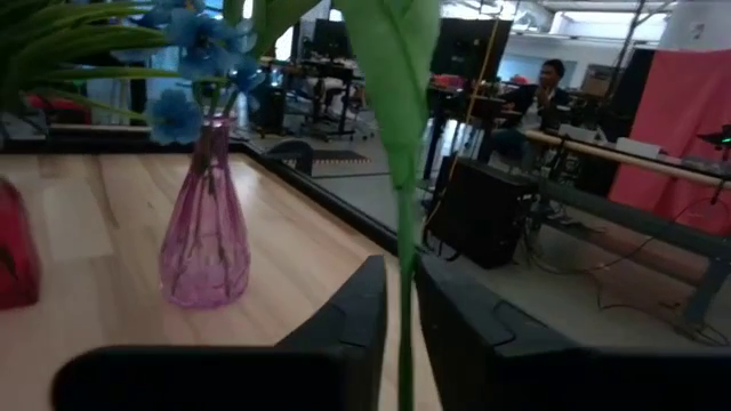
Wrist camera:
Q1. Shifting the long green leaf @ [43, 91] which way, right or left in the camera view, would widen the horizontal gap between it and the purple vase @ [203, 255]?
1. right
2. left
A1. 2.

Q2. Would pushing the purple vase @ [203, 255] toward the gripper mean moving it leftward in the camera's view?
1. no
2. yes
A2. 1.

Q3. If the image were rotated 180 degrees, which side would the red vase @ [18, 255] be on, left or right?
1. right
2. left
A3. 1.

